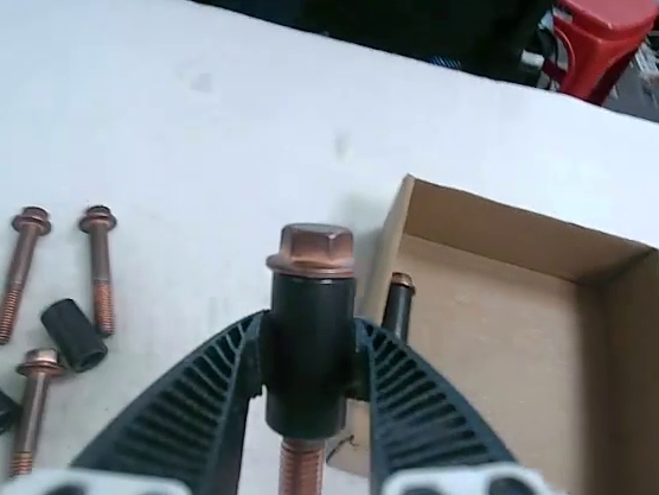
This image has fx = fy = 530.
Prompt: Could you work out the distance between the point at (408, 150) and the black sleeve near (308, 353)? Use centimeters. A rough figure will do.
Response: 29 cm

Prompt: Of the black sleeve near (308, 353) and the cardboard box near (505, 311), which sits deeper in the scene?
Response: the cardboard box

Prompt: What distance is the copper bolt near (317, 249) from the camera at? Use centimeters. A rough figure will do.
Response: 12 cm

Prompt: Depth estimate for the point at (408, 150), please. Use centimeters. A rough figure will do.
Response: 38 cm

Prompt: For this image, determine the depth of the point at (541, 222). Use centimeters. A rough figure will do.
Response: 31 cm

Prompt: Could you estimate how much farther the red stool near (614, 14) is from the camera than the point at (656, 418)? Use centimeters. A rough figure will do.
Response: 106 cm

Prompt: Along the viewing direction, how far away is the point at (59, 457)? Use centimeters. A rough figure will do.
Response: 24 cm

